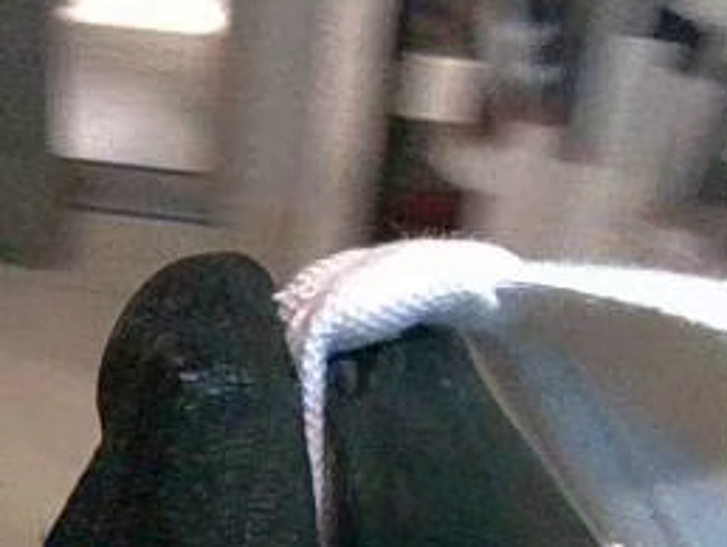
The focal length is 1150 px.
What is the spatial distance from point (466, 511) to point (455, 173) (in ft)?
2.232

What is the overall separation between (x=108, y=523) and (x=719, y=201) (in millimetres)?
568

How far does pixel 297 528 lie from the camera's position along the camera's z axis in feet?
0.207

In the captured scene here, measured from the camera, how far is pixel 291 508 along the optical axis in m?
0.064

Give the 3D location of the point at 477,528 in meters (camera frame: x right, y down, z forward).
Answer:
(0.006, 0.014, 0.063)

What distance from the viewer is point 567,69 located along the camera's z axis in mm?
645

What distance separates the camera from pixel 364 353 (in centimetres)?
7.9

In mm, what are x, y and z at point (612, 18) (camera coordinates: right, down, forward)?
(127, -134, 616)

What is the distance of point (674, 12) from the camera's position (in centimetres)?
58.8

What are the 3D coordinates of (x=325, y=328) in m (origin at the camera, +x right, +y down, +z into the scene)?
(-0.003, 0.004, 0.079)

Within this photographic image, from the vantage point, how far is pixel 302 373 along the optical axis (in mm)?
75

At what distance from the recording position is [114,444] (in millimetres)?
68

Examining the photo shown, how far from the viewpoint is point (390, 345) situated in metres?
0.080

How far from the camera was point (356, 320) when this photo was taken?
79mm
